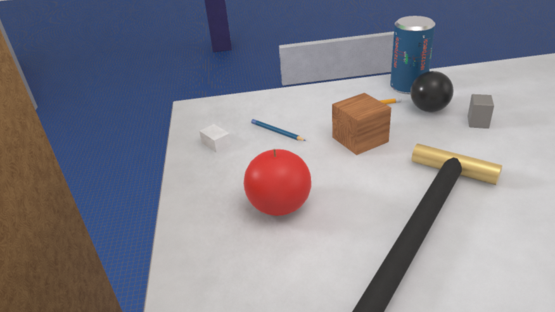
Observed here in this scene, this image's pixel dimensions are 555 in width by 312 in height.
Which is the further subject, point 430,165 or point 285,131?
point 285,131

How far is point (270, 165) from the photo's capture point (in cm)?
52.0

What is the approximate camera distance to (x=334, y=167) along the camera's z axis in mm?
634

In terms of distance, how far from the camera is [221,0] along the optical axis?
276.4cm

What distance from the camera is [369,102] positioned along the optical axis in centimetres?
65.9

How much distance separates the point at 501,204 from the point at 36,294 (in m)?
0.727

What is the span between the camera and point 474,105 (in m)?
0.670

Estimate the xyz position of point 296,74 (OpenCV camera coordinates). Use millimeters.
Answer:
(101, -442, 2413)

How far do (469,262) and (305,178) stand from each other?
0.200m

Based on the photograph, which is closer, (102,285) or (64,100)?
(102,285)

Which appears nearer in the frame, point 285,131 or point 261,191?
point 261,191

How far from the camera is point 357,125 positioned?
62.5 centimetres

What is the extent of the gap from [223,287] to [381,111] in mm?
332

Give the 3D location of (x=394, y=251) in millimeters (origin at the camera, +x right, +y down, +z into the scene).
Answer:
(121, 99, 464)

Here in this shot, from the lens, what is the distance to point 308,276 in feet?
1.560

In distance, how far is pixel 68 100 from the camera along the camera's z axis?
2492mm

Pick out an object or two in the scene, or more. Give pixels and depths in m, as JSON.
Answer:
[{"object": "ball", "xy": [431, 91], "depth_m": 0.698}, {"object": "hammer", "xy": [421, 221], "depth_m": 0.496}, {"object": "block", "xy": [360, 123], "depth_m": 0.625}]

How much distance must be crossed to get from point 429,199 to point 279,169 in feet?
0.593
